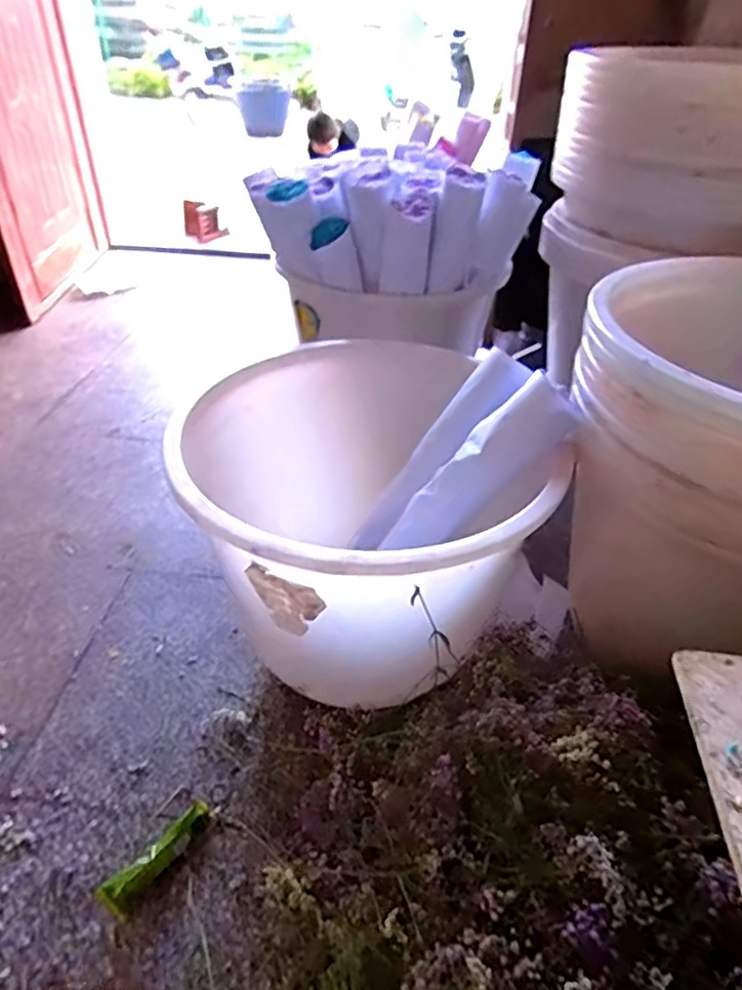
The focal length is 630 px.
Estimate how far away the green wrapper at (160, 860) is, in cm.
105.2
